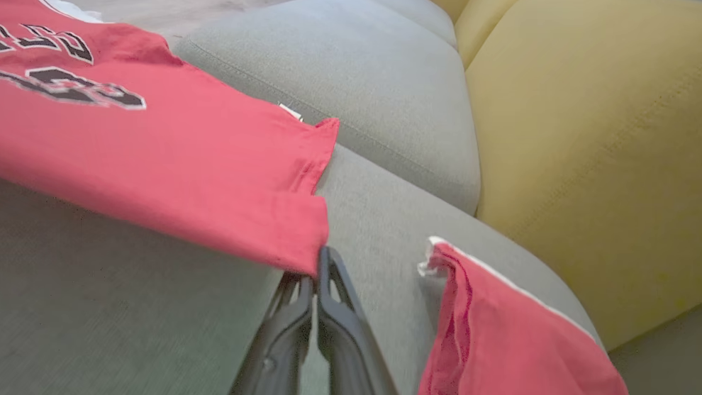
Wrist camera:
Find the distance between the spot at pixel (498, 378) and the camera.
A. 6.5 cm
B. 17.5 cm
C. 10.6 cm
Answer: B
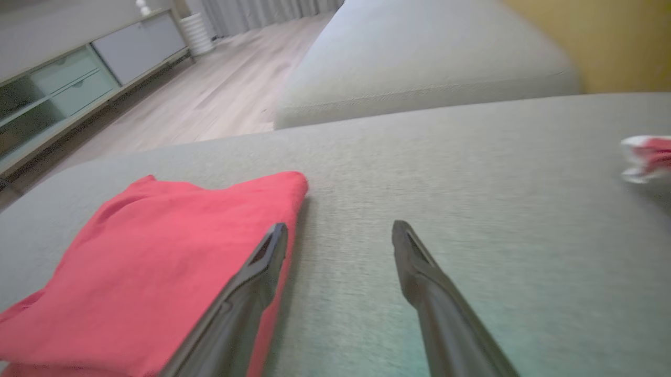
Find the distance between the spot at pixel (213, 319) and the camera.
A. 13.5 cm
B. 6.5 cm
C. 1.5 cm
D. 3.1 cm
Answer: B
